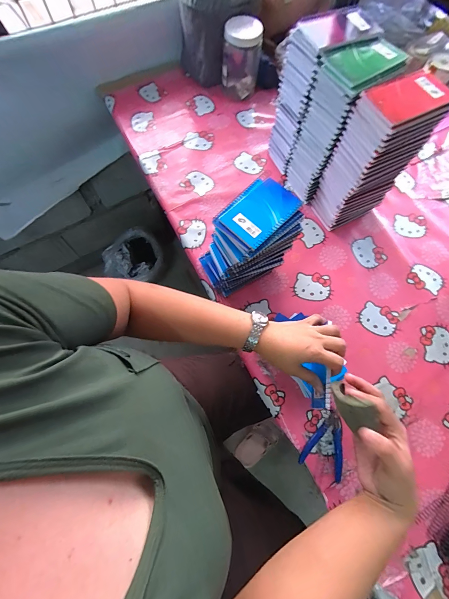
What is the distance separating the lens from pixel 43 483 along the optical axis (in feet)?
0.60

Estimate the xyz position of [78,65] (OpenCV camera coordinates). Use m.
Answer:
(-0.412, -0.659, 0.780)

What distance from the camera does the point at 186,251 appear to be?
659 mm

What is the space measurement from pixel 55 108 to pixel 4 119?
146 millimetres

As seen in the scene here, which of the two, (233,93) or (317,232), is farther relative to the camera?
(233,93)

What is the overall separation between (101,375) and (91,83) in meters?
0.96

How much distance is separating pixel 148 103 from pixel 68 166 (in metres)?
0.36

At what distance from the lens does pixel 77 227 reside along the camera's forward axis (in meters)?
1.13

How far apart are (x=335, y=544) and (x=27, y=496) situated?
0.34 metres

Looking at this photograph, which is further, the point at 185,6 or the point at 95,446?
the point at 185,6

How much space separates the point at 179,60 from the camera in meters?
0.87

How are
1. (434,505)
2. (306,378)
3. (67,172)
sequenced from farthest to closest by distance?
(67,172) > (434,505) > (306,378)

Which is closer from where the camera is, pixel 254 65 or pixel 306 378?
pixel 306 378

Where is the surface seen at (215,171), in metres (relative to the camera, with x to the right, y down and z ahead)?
(-0.025, -0.342, 0.738)

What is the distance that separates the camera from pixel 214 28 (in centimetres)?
69.8

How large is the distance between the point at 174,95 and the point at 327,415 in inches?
36.77

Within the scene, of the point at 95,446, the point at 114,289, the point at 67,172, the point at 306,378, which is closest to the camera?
the point at 95,446

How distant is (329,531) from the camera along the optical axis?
340 mm

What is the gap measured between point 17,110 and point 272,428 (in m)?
1.35

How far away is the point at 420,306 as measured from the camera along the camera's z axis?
2.033 feet

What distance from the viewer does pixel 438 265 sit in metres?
0.66

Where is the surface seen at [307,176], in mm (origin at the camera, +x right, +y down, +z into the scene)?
(194, -285, 643)

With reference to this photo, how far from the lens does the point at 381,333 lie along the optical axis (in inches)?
23.72
